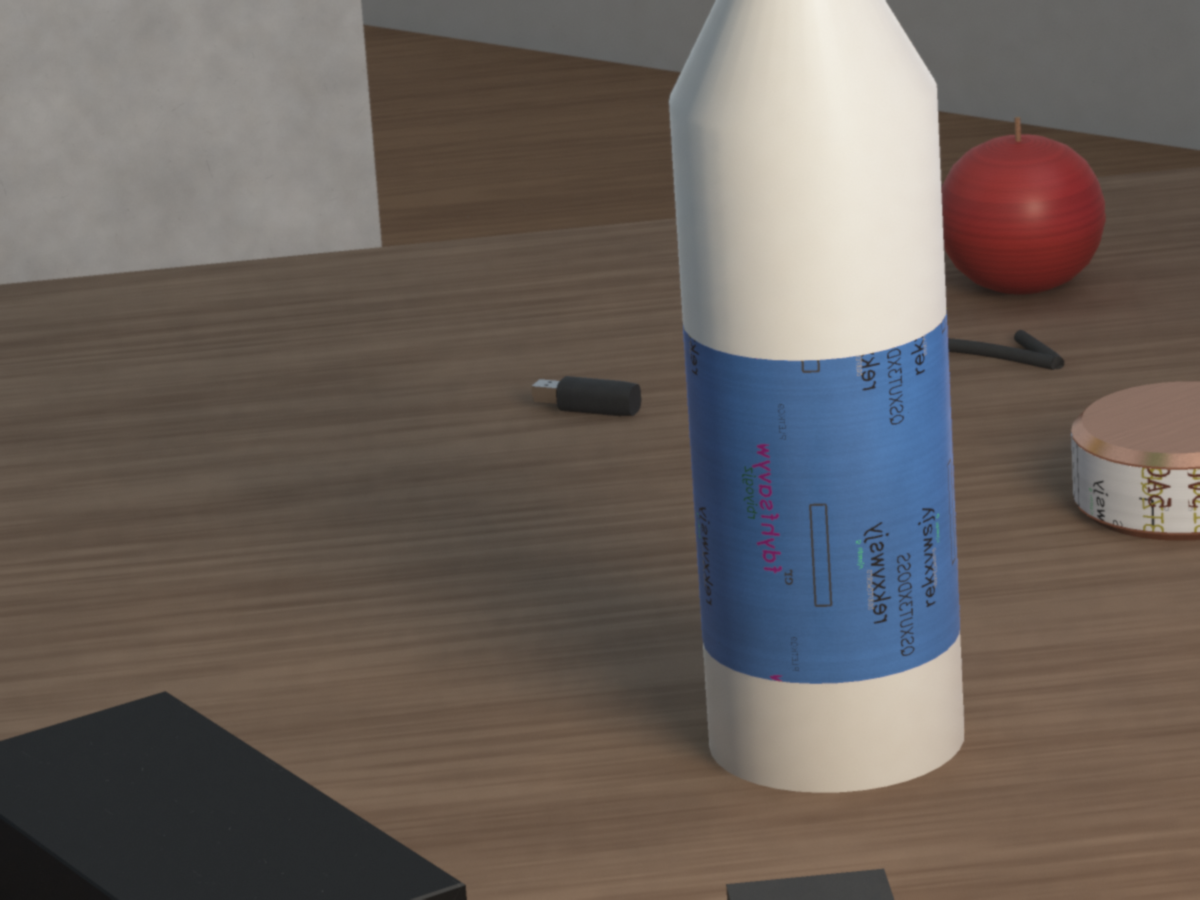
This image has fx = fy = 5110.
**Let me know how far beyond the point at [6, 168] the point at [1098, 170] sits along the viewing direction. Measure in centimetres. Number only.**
161

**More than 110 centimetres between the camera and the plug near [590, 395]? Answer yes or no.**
yes

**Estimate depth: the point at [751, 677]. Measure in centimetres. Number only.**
172

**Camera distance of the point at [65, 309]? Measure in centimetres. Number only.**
224

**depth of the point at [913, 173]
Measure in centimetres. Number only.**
166

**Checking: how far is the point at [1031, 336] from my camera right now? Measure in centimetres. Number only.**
211

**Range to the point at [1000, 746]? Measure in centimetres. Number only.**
175

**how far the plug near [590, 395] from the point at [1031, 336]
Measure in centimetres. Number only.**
19

